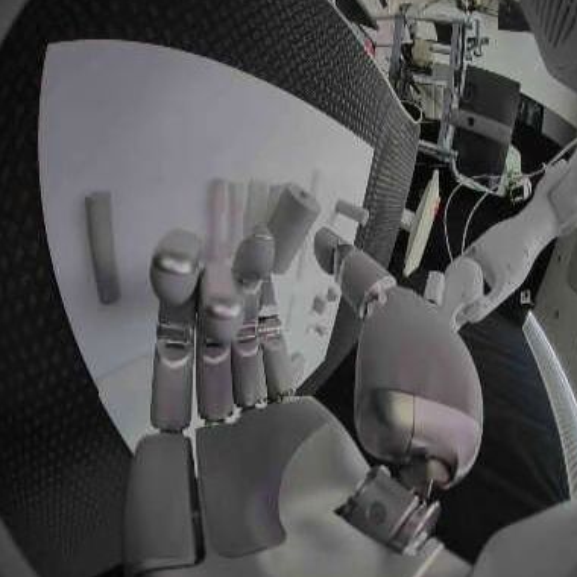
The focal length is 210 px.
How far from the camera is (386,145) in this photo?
1.080 ft

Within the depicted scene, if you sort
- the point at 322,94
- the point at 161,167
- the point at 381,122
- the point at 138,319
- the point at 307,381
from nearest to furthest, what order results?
the point at 161,167 < the point at 138,319 < the point at 322,94 < the point at 381,122 < the point at 307,381

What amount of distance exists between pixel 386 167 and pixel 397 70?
91.4 centimetres

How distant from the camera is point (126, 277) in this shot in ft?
0.357

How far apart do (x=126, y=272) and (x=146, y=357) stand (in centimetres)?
6.2

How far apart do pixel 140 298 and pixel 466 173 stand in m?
1.366

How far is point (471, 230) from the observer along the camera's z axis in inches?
65.77

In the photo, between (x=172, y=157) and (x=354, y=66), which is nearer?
(x=172, y=157)

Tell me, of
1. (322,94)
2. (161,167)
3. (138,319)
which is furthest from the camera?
(322,94)

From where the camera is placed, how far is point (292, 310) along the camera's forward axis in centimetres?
27.5

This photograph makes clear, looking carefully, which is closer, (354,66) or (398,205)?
(354,66)

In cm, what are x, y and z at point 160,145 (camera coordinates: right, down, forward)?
(-7.8, -6.8, 9.6)

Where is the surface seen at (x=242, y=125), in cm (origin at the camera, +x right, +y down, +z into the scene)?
(-3.5, -9.6, 12.8)

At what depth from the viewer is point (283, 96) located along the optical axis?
0.141 meters

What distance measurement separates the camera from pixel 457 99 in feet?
2.178

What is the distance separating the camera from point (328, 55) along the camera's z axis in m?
0.154

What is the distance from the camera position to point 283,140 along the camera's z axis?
0.523ft

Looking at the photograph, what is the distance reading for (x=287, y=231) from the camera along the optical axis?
16.5 cm

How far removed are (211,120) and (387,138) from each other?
35.6 centimetres

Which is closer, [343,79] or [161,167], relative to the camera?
[161,167]

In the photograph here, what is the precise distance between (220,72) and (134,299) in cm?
13.6

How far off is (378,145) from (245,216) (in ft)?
0.949

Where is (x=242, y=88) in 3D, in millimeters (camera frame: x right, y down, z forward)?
(-35, -114, 116)
